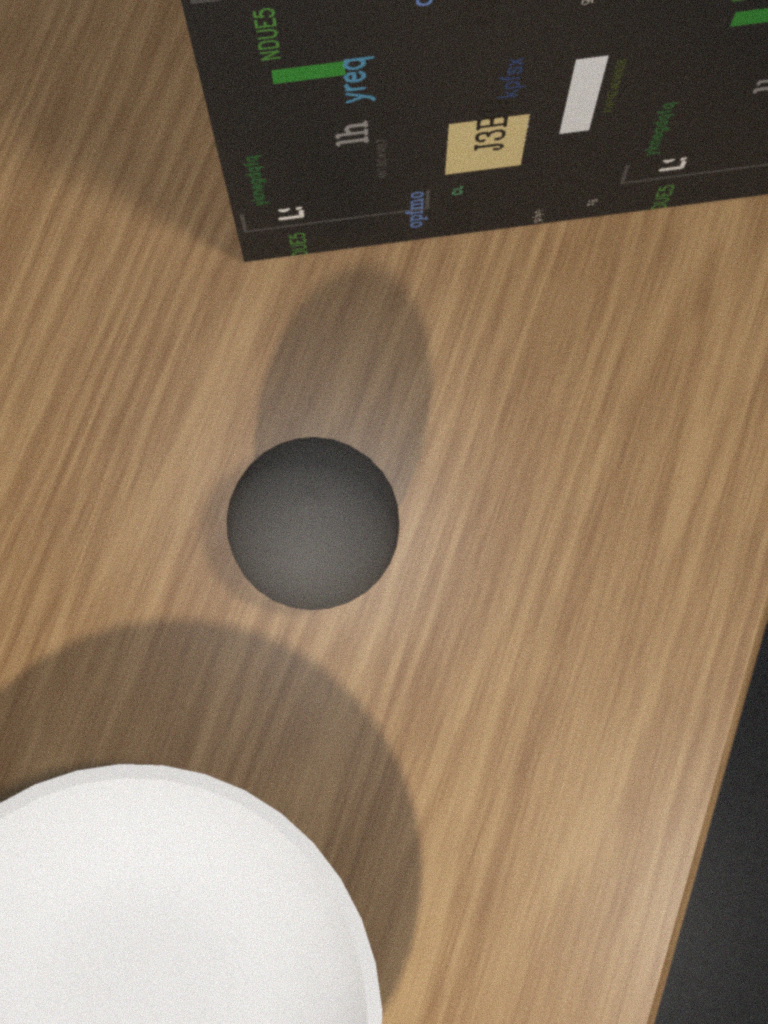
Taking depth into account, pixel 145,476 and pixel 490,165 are 112 mm apart.
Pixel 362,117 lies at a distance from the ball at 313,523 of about 88 mm.
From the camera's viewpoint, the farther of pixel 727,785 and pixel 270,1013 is pixel 727,785.
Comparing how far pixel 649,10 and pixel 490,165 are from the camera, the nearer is pixel 649,10.
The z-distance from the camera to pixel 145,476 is 348 mm.
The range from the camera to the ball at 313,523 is 304 mm.
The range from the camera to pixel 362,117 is 301 mm.
